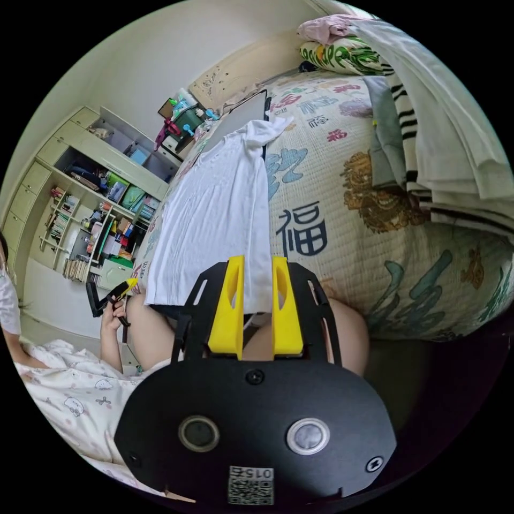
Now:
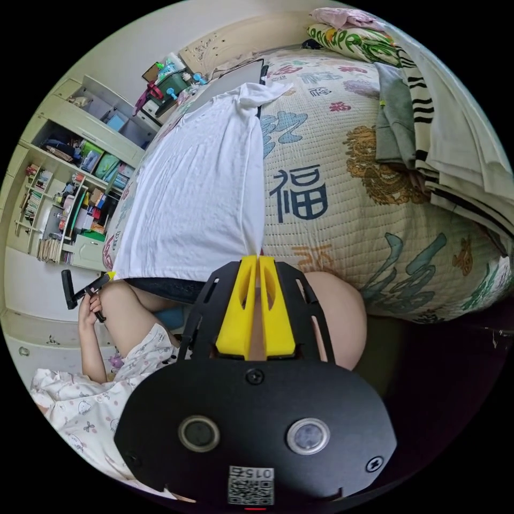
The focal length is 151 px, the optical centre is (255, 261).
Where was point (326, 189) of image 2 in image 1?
[326, 225]
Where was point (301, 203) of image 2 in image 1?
[303, 240]
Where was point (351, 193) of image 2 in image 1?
[348, 226]
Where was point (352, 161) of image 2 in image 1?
[348, 193]
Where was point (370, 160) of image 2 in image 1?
[366, 188]
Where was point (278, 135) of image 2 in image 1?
[281, 174]
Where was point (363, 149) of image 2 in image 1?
[360, 178]
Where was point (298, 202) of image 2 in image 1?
[301, 240]
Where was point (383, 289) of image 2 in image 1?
[388, 315]
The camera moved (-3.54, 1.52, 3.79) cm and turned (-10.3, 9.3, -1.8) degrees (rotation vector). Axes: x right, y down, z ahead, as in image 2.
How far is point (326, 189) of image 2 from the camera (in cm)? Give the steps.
Match in image 1: (326, 225)
Lens distortion: too large to triangulate
Depth ≈ 25.9 cm
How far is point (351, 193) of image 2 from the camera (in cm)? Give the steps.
Match in image 1: (348, 226)
Lens distortion: too large to triangulate
Depth ≈ 23.6 cm
